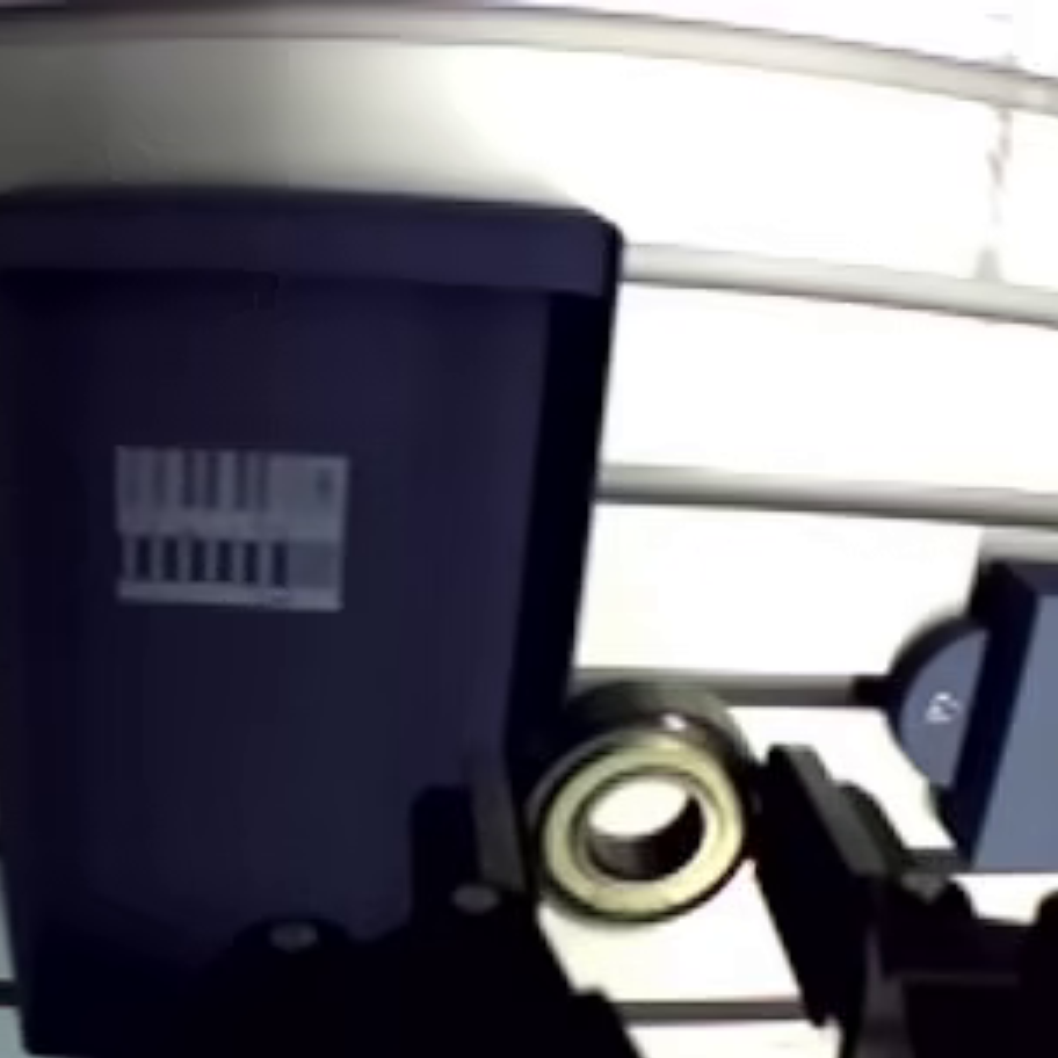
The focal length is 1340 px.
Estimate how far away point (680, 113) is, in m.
0.261
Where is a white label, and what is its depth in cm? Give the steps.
Location: (231, 516)
Edges: (116, 522), (342, 534)
Apparent size = √((342 - 116)² + (534 - 522)²) = 226 px
True size ≈ 5.0 cm
Distance = focal length · true size / apparent size = 1340 · 5.0 / 226 = 29.6 cm
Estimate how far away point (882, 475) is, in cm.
29.4
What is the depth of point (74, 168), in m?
0.263
